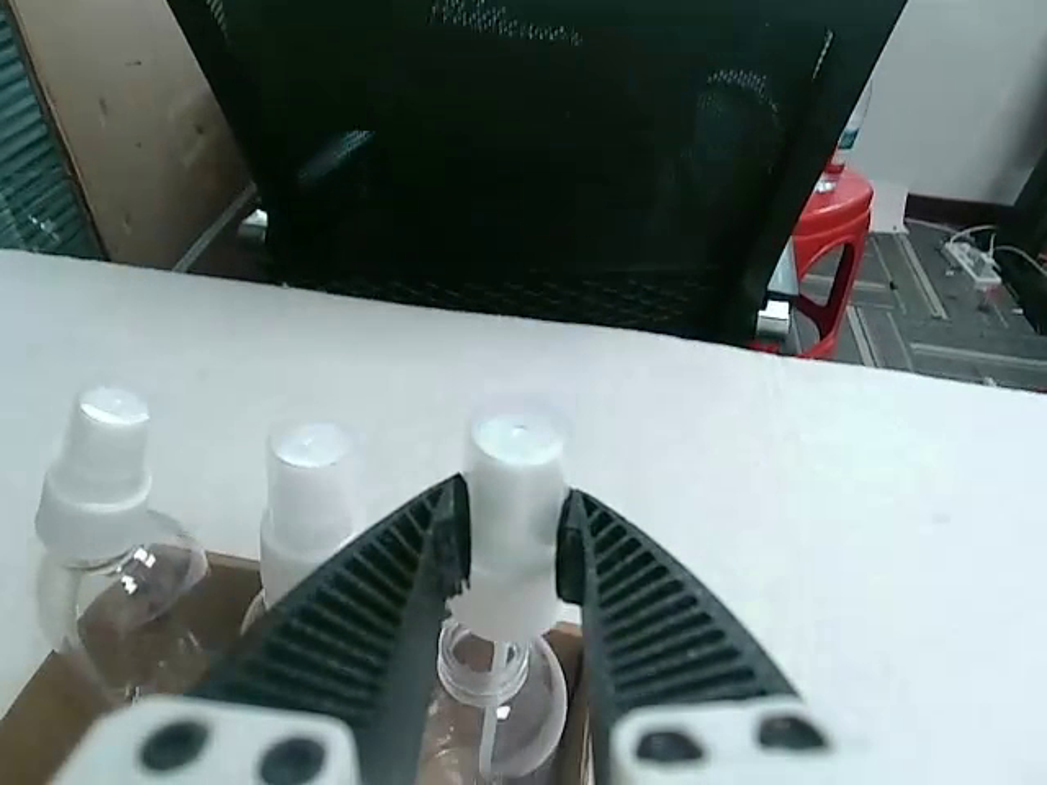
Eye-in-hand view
Prompt: Which horizontal direction should the cardboard box at x=56, y=702 be moved so that it is in the centre of the image, not off to one side?
Response: Right

Prompt: In this photo, would you say the small cap at x=95, y=483 is down or up from the cardboard box at x=56, y=702?
Response: Up

Prompt: Give the horizontal direction the small cap at x=95, y=483 has to move in to be centred in the image.
Response: Right

